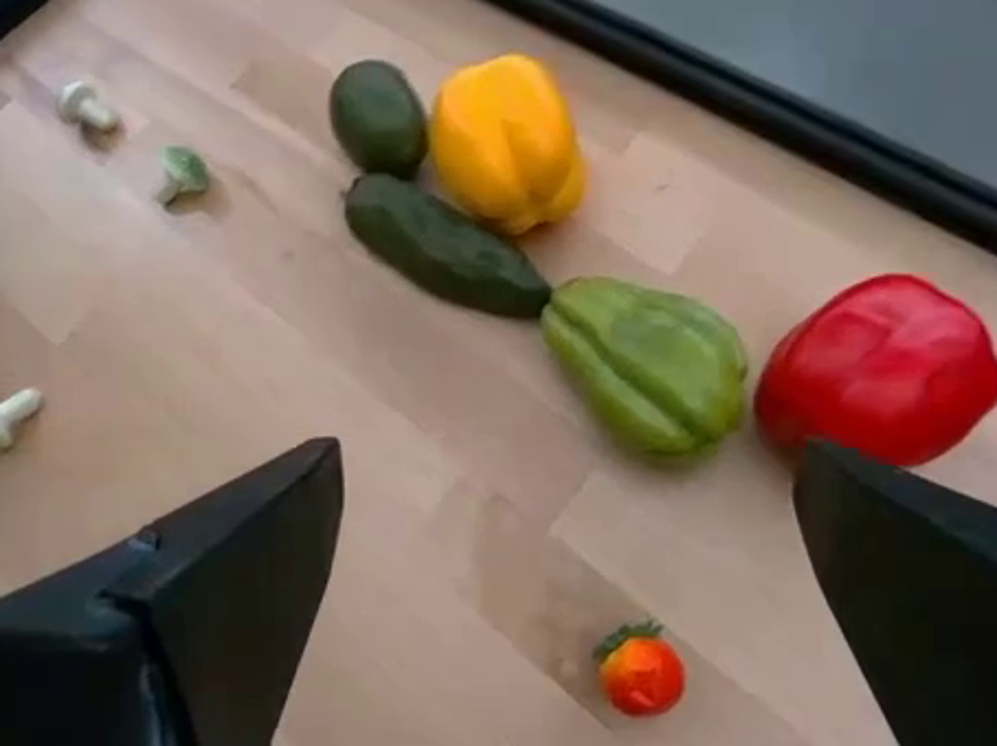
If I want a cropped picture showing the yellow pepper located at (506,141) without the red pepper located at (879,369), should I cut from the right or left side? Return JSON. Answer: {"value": "right"}
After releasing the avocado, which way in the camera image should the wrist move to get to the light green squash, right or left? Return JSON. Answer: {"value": "right"}
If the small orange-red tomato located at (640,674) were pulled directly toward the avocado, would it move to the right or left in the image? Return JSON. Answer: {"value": "left"}
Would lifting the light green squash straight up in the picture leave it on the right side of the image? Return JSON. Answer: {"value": "yes"}
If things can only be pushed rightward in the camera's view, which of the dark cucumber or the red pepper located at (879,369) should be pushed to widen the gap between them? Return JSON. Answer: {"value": "the red pepper"}
